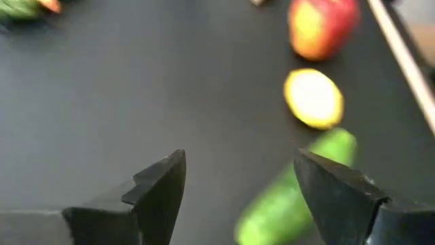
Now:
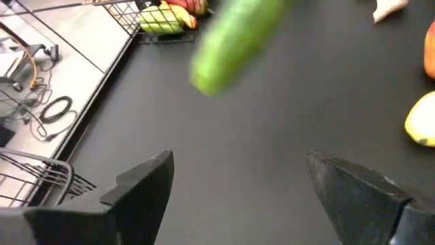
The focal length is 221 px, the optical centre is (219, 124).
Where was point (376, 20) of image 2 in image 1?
[256, 3]
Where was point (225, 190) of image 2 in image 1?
hidden
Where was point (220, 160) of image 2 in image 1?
[100, 175]
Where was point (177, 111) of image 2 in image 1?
[38, 122]
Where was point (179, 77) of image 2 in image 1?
[40, 75]
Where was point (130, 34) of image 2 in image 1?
out of view
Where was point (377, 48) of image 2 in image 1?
[257, 31]
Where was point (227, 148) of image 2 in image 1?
[107, 158]
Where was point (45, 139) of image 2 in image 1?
out of view
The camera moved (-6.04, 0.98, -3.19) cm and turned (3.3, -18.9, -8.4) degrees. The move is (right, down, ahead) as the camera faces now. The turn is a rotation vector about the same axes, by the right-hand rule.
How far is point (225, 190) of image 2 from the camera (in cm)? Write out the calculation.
Same point in image 1: hidden, so can't triangulate
Estimated depth ≈ 29.7 cm
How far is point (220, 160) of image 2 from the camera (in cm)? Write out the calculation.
Same point in image 1: (100, 175)
Lens distortion: small
Without the rotation = (100, 175) rotated by (-3.3, 18.9, 8.4) degrees = (175, 171)
Disparity in x = 175 − 220 = -45 px
Pixels from centre = 175 − 219 = -44 px
Depth = (focal length × move right − pixels from centre × move ahead) / disparity = (221 × (-6.04) − (-44) × (-3.19)) / (-45) = (-1334.84 − 140.36) / (-45) = -1475.2 / (-45) = 32.8 cm
